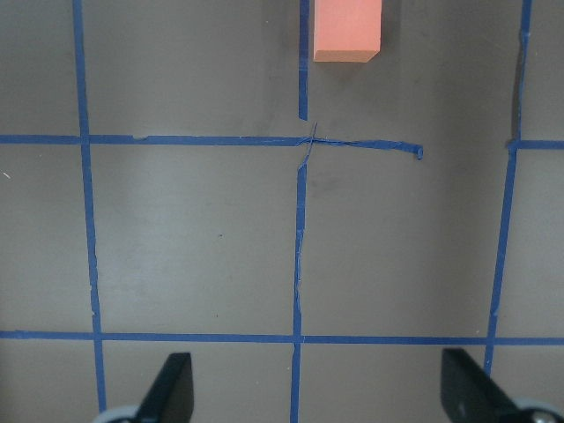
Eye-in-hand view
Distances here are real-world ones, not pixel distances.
range the spot at <156, 314> to the spot at <298, 47> ... 35.6 cm.
the spot at <299, 271> depth from viewpoint ... 49.0 cm.
the spot at <55, 146> depth from viewpoint ... 46.2 cm.
depth to the spot at <281, 54> ... 44.4 cm.
viewer distance to the spot at <298, 47> ... 44.3 cm.
Distance (the spot at <55, 146>, the spot at <281, 54>) ... 27.6 cm.
depth at the spot at <156, 314> ... 50.1 cm.
